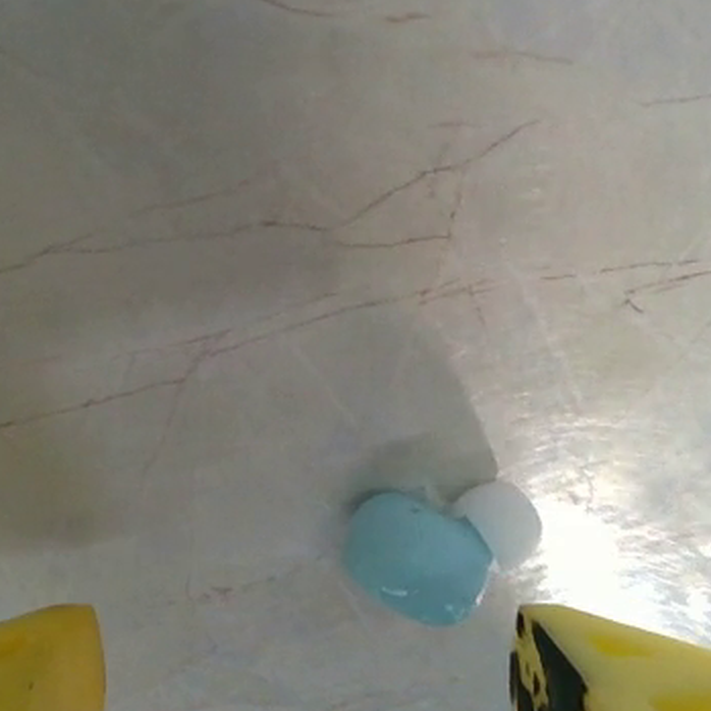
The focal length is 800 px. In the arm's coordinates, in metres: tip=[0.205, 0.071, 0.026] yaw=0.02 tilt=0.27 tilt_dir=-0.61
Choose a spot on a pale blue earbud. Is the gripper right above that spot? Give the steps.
Pale blue earbud: at (416, 557)
Going straight down, the gripper lands at: (275, 528)
Error right in the picture: about 0.016 m
Error up in the picture: about 0.002 m
Picture right, in the arm's axes = (cos(yaw), sin(yaw)) = (cos(0.02), sin(0.02)) = (1.000, 0.020)
Picture up, in the arm's axes = (-sin(yaw), cos(yaw)) = (-0.020, 1.000)
Move = error right * picture right + error up * picture up = 0.016 * (1.000, 0.020) + 0.002 * (-0.020, 1.000) = (0.016, 0.002) m
New position = tip + move = (0.205, 0.071) + (0.016, 0.002) = (0.221, 0.073) m
Distance to move = sqrt(0.016^2 + 0.002^2) = 0.016 m
Lined up (within 0.02 m)? 0.016 < 0.02, so yes
